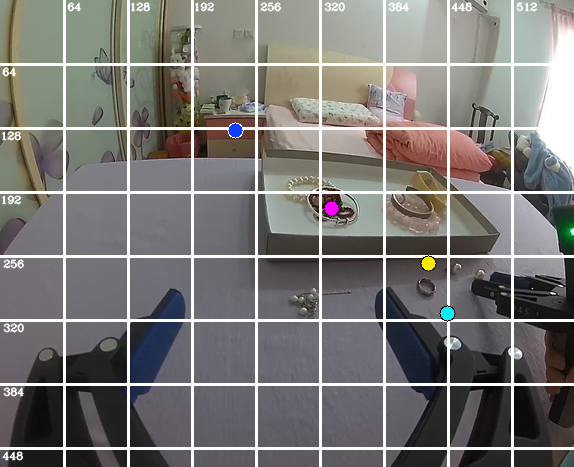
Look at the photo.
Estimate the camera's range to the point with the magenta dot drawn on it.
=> 12.2 inches.
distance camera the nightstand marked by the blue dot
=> 70.3 inches.
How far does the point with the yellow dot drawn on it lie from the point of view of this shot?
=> 10.3 inches.
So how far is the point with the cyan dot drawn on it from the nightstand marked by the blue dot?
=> 74.0 inches.
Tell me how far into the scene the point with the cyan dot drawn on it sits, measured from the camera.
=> 8.1 inches.
